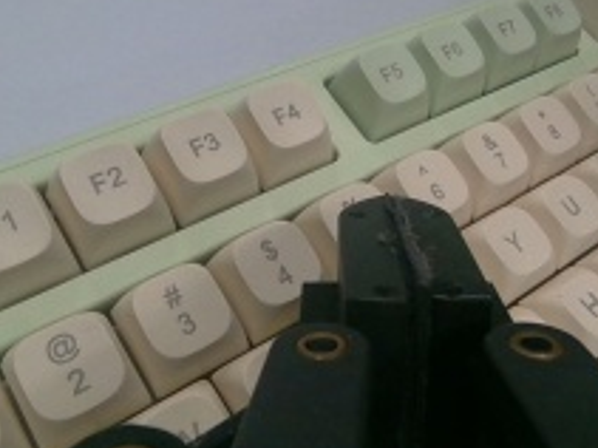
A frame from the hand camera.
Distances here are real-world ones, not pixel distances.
how far between pixel [401, 185] and pixel [576, 137]
1.9in
Looking at this photo, what's the depth of pixel [576, 137]?
5.6in
depth of pixel [440, 55]
5.6in
distance camera pixel [35, 191]
4.2in
What is the distance between the camera and pixel [41, 114]?
6.5in
What is the depth value of pixel [401, 185]?
4.9in
What depth would a depth sensor at the camera report for pixel [559, 378]?
2.5in
